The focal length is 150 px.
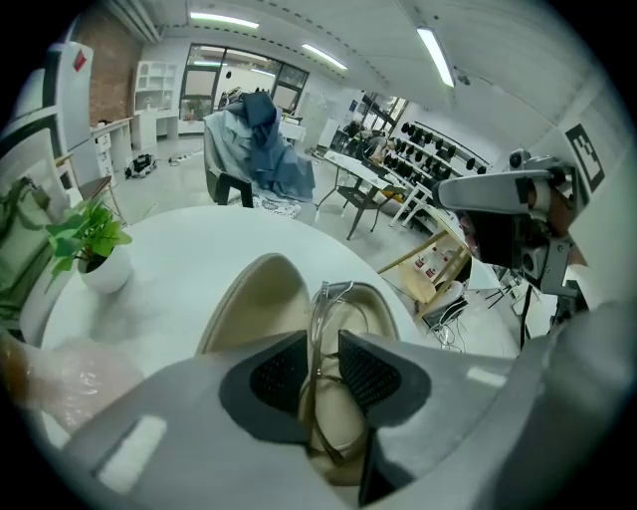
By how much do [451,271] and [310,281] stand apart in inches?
46.78

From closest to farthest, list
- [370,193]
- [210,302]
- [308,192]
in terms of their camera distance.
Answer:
[210,302] → [308,192] → [370,193]

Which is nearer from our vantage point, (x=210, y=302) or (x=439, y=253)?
(x=210, y=302)

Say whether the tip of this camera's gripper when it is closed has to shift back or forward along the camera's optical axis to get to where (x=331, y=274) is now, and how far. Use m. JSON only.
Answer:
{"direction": "forward", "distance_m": 0.091}

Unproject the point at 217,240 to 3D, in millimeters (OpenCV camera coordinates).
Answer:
(-132, -21, 172)

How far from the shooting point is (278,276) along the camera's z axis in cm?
12.0

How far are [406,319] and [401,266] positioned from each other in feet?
3.152

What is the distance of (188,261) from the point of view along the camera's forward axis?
0.140 m

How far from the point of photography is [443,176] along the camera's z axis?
2.159 m

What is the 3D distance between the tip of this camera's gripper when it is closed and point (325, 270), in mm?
99

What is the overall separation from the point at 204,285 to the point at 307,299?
10.9 centimetres

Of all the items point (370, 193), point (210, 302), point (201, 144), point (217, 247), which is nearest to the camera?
point (210, 302)

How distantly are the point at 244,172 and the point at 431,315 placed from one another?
153.3 cm

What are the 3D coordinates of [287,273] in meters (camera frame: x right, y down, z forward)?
(-0.028, 0.015, 0.128)

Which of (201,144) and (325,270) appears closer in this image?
(325,270)

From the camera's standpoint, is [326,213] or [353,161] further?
[326,213]

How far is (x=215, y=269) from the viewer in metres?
0.149

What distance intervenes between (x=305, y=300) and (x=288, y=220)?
0.152m

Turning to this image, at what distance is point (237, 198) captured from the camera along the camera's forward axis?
1.926 ft

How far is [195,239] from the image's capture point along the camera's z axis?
0.160m

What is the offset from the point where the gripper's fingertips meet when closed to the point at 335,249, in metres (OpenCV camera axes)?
(0.018, -0.065, 0.131)

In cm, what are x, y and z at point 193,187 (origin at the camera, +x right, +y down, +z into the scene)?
(-132.6, -72.6, 122.4)

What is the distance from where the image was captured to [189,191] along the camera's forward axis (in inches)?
45.83

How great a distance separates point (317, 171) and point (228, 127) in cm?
264.2

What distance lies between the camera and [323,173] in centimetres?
280.9

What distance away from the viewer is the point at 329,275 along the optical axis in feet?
0.654

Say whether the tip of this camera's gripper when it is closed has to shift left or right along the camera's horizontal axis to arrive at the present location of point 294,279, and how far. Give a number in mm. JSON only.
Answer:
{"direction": "left", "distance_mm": 31}
